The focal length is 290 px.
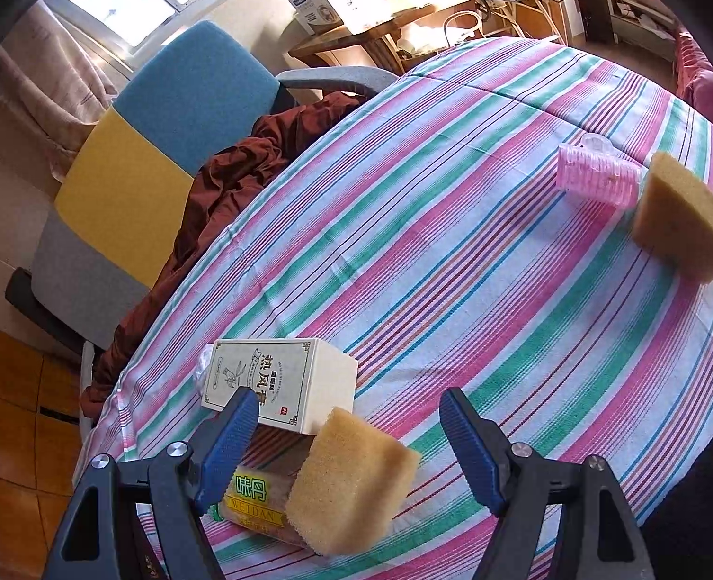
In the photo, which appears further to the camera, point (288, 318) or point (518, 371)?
point (288, 318)

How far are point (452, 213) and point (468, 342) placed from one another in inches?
3.77

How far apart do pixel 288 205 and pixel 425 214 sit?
0.514 ft

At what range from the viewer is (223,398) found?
0.522 feet

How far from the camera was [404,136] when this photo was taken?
263 mm

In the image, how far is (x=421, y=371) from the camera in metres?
0.161

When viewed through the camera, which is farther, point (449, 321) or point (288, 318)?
point (288, 318)

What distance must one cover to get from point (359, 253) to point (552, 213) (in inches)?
5.78

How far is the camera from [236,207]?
0.443m

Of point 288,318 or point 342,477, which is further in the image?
point 288,318

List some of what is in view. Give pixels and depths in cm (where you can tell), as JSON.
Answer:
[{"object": "cream box", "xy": [279, 382], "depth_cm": 14.5}, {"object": "yellow sponge", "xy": [349, 485], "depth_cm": 10.1}, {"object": "pink hair roller", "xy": [595, 175]}, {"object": "snack pack", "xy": [254, 501], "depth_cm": 14.7}]

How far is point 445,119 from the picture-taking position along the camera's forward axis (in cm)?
24.9

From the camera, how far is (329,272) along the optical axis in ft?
0.752

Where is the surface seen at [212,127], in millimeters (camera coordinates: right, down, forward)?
(-391, -460, 645)

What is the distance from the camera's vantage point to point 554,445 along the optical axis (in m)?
0.105

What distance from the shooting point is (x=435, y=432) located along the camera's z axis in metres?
0.140

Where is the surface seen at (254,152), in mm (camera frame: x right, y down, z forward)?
(-182, -253, 466)

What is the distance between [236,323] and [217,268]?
9.7cm
